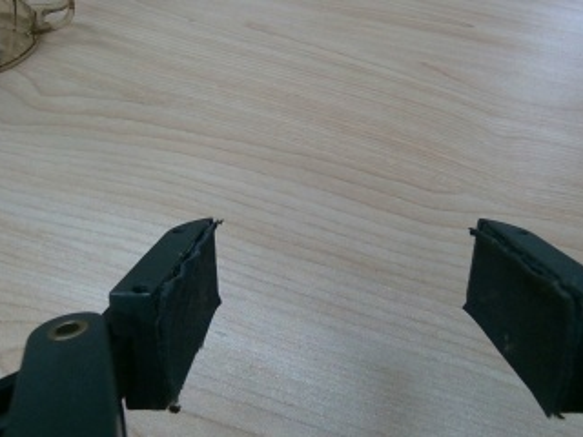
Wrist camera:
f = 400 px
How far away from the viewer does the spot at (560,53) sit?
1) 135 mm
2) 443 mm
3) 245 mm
3
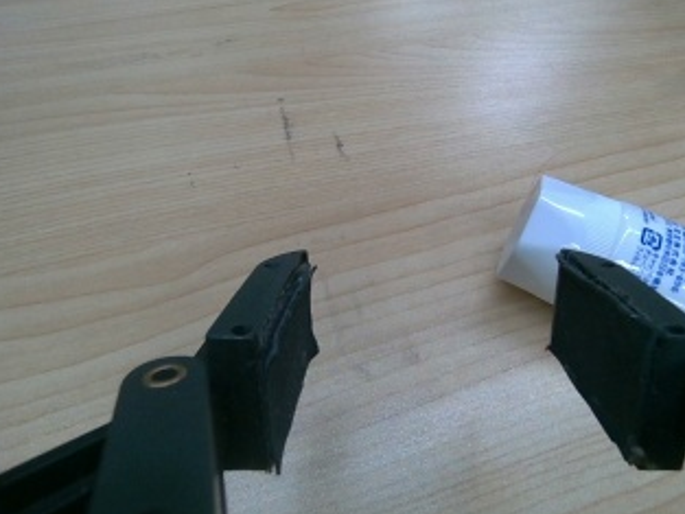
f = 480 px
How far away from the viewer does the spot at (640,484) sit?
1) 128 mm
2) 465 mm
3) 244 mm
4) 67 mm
1
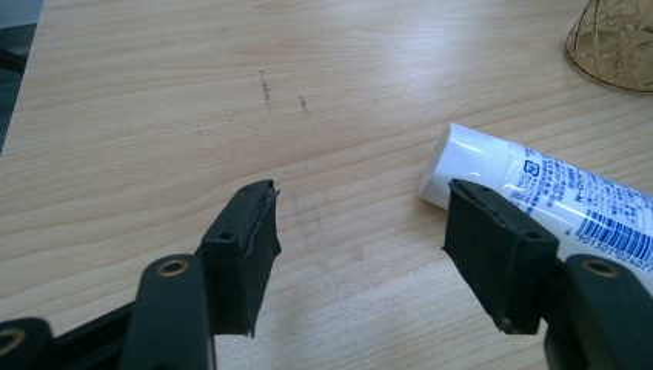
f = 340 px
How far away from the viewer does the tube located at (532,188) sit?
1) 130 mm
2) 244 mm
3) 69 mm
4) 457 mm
1
